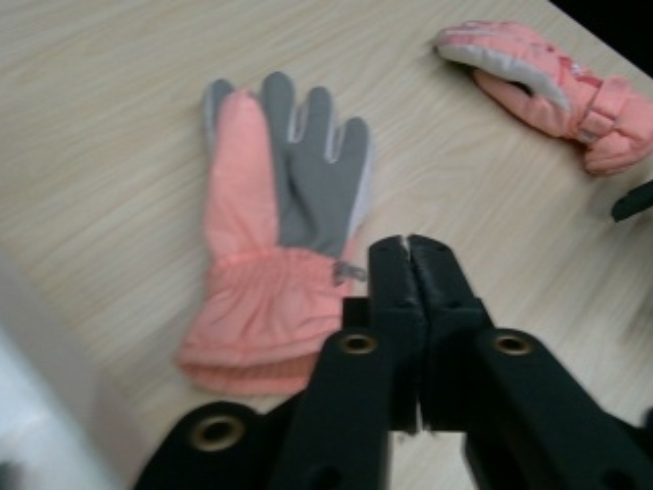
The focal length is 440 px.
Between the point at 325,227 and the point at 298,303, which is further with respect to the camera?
the point at 325,227

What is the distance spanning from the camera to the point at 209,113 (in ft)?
0.987

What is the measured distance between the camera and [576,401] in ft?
0.184

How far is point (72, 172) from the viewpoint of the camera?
0.293 meters

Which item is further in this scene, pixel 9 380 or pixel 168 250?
pixel 168 250

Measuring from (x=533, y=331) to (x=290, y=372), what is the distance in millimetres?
167

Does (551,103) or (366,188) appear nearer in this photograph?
(366,188)

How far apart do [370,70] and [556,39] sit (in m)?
0.230

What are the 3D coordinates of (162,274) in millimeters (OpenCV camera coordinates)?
(-96, 18, 271)

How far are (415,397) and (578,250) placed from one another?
0.993 ft

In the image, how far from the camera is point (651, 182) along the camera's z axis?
0.306 meters

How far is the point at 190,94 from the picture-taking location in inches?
13.19

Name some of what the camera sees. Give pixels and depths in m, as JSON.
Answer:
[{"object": "padded coral glove", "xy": [274, 250], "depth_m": 0.241}]

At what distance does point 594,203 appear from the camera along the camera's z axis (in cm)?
35.0

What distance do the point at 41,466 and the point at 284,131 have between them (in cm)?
22.1

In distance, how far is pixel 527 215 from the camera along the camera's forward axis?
333mm

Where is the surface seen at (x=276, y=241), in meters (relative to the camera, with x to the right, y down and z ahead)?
(-0.026, -0.002, 0.244)

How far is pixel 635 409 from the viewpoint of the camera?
0.896 feet
